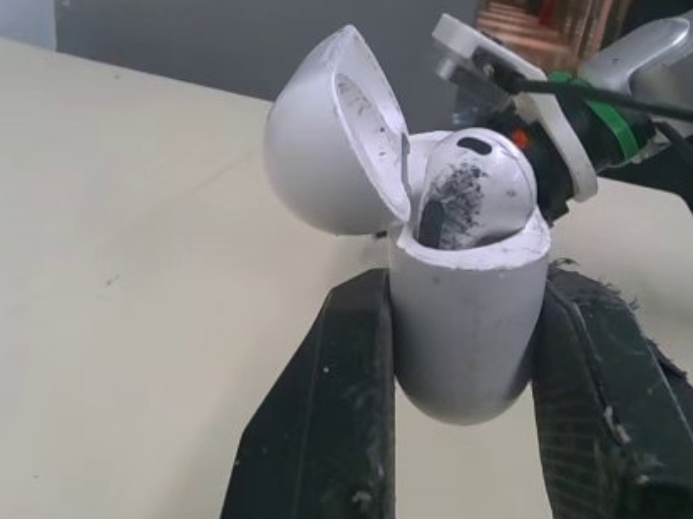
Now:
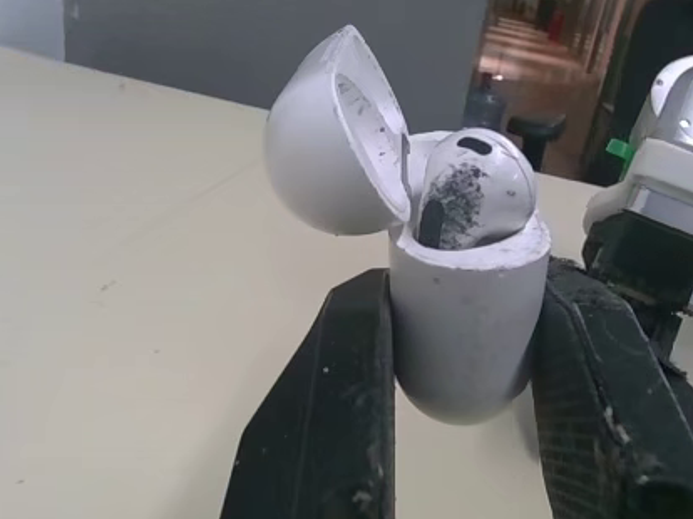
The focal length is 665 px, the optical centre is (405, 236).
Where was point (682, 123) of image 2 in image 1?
moved
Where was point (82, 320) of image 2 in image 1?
[88, 316]
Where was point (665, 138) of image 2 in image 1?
moved
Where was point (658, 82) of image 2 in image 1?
moved
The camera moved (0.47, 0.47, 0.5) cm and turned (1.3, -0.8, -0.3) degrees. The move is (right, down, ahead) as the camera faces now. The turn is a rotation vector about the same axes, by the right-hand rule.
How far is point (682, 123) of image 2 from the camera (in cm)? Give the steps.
In image 1: it moved, so can't triangulate
Estimated depth ≈ 26.5 cm
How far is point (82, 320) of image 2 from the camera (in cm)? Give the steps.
In image 1: (88, 316)
Lens distortion: small
Corrected for the turn = (88, 316) rotated by (-1.3, 0.8, 0.3) degrees = (98, 329)
Shift in x = 98 - 82 = 16 px
Pixels from centre = 98 - 405 = -307 px
Depth = (focal length · move right - pixels from centre · move ahead) / shift = (665 · 0.47 - (-307) · 0.5) / 16 = (312.55 - (-153.5)) / 16 = 466.05 / 16 = 29.1 cm
